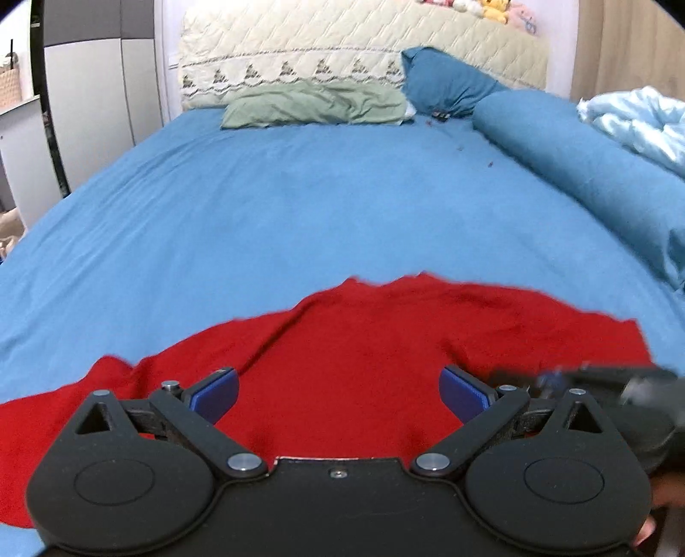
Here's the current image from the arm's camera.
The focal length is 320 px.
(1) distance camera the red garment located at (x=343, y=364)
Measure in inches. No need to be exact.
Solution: roughly 10 in
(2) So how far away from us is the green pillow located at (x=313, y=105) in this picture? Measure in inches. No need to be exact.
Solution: roughly 35 in
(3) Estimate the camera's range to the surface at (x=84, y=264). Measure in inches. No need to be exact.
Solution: roughly 13 in
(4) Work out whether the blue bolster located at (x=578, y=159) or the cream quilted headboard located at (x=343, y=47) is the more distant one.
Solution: the cream quilted headboard
